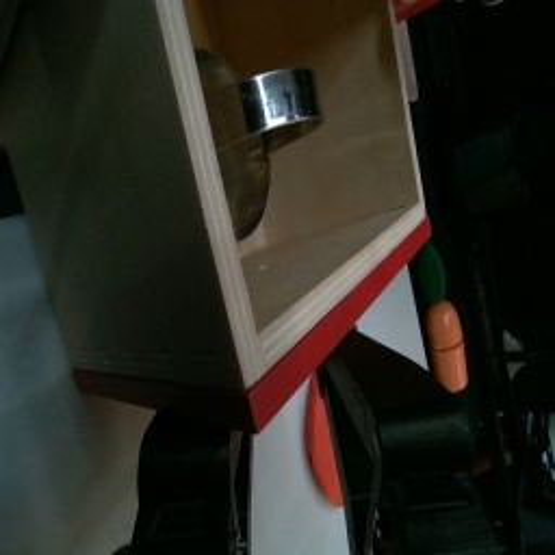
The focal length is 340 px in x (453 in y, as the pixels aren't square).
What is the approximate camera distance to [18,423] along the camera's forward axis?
96 mm

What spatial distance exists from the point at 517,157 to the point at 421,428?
43.1 cm

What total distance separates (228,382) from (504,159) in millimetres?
451

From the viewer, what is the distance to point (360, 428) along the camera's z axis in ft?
0.300

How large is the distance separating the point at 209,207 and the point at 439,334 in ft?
1.043

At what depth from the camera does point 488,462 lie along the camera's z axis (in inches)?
19.99

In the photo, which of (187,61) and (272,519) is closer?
(187,61)

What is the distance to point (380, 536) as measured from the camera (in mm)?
84

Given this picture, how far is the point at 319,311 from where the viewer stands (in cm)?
8.8

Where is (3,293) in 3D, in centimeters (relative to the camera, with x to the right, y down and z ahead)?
(-7.9, 0.2, 9.6)

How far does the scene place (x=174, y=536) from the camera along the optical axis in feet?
0.217

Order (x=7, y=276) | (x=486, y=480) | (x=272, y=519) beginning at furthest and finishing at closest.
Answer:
(x=486, y=480), (x=272, y=519), (x=7, y=276)

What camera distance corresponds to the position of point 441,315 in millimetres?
329

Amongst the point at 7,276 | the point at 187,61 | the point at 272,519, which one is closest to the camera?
the point at 187,61

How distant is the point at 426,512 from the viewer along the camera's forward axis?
0.067 m

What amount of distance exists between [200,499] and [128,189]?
0.052 meters

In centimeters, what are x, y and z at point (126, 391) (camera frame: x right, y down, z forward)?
(-4.1, 2.2, 9.0)

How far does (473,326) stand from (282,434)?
0.422 meters

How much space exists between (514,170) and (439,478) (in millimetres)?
431

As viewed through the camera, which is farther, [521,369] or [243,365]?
[521,369]

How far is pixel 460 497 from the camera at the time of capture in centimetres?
6.9

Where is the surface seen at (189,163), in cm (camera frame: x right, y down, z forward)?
(-1.6, -1.6, 6.2)
